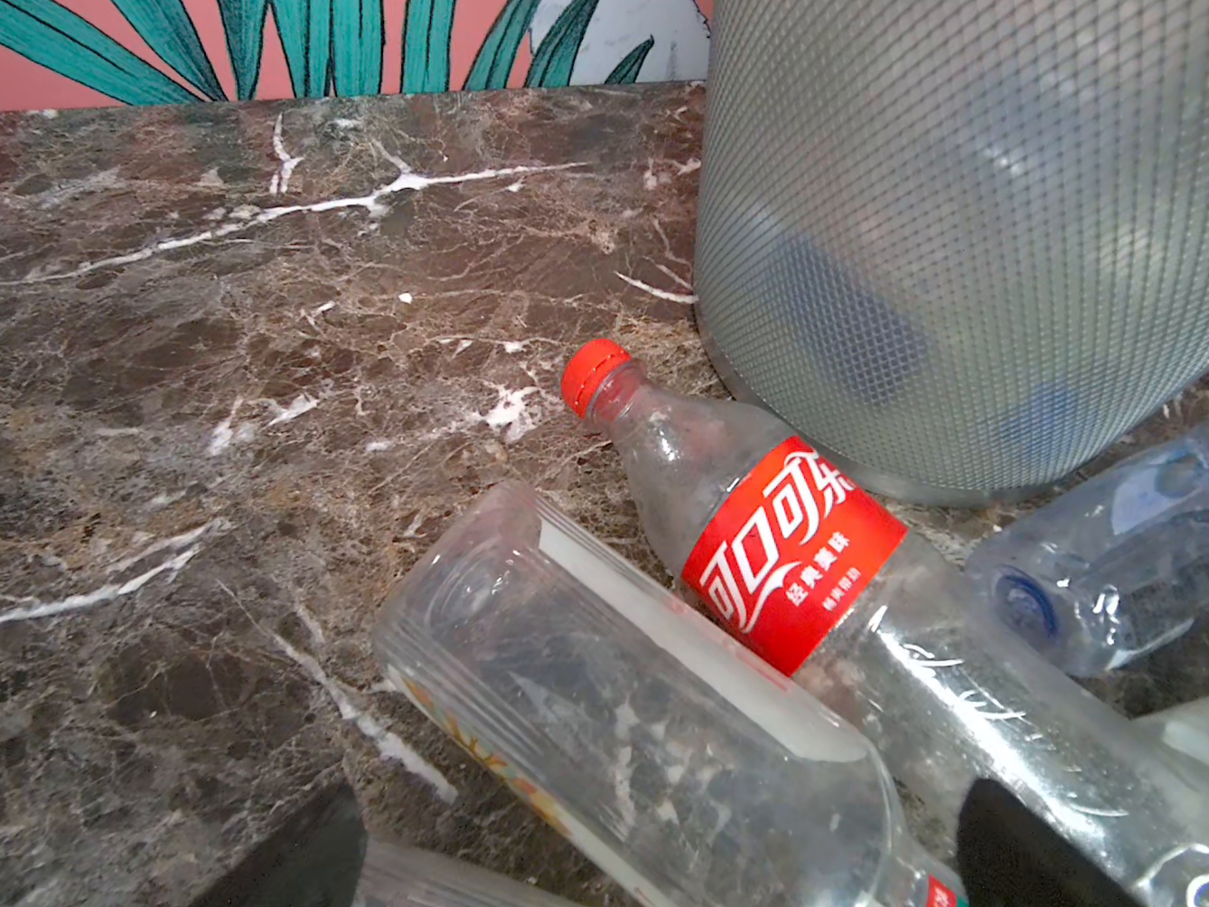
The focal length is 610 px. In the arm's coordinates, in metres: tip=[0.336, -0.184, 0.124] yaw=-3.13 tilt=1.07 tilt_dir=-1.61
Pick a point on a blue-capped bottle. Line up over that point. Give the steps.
Blue-capped bottle: pixel (1157, 542)
Spot straight below the gripper: (630, 848)
Error right in the picture ≈ 0.169 m
Error up in the picture ≈ 0.079 m
Picture right, in the arm's axes = (cos(yaw), sin(yaw)) = (cos(-3.13), sin(-3.13)) = (-1.000, -0.012)
Picture up, in the arm's axes = (-sin(yaw), cos(yaw)) = (0.012, -1.000)
Move = error right · picture right + error up · picture up = 0.169 · (-1.000, -0.012) + 0.079 · (0.012, -1.000) = (-0.168, -0.081) m
Goal = tip + move = (0.336, -0.184) + (-0.168, -0.081) = (0.168, -0.265) m
Distance to move = √((-0.168)² + (-0.081)²) = 0.187 m
Lined up to begin with (within 0.02 m)? 0.187 ≥ 0.02, so no
